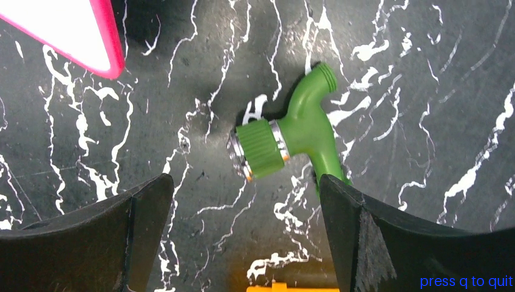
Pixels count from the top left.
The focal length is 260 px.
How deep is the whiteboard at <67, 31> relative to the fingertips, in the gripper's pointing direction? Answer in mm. 40
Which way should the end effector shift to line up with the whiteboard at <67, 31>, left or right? left
